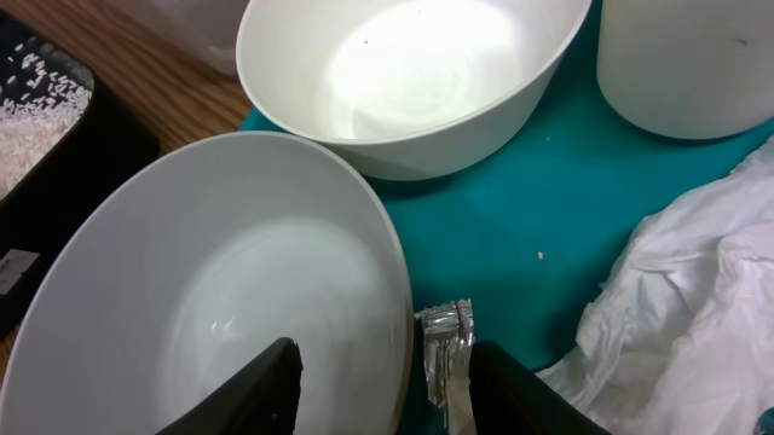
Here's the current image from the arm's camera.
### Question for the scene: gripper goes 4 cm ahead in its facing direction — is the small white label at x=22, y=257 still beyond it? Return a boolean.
true

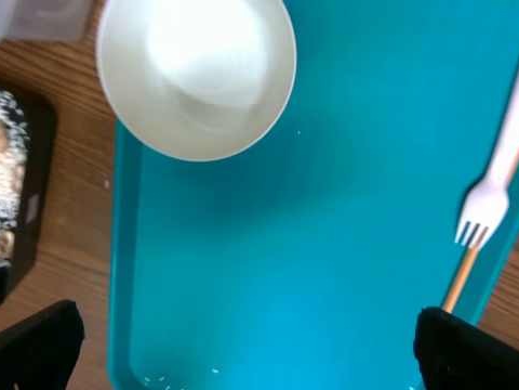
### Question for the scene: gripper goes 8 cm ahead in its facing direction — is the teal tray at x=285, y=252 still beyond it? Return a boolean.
true

